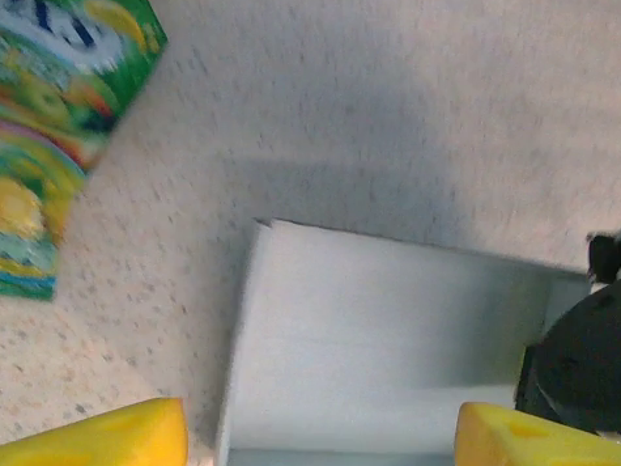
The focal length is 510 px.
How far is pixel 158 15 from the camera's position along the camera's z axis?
0.298 m

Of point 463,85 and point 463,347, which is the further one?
point 463,85

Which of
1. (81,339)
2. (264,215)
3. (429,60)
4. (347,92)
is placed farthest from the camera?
(429,60)

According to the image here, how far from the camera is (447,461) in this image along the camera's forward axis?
31.5 centimetres

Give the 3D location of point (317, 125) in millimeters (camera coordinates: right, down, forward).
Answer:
(4, -71, 337)

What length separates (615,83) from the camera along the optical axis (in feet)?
1.695

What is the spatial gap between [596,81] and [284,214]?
0.380 meters

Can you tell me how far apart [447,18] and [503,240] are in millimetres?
185

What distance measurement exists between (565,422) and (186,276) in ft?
0.659

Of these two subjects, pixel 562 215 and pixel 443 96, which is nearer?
pixel 443 96

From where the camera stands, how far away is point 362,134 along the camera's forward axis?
35.3cm

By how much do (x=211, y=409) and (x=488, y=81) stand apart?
336mm

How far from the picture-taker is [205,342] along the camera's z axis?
27.8 cm

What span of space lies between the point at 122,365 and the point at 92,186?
0.093 m

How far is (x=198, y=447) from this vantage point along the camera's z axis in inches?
10.50

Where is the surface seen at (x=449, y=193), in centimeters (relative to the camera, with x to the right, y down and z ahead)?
(10.4, -3.0, 38.1)

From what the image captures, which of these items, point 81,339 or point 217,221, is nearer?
point 81,339

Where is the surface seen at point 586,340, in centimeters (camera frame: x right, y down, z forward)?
(8.1, 3.2, 14.8)

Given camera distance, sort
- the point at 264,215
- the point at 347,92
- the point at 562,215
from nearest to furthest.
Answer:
the point at 264,215 < the point at 347,92 < the point at 562,215

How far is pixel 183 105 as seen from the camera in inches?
11.64

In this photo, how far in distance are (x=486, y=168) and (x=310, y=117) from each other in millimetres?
160

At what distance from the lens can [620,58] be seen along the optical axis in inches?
20.88

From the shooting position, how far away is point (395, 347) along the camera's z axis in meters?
0.278
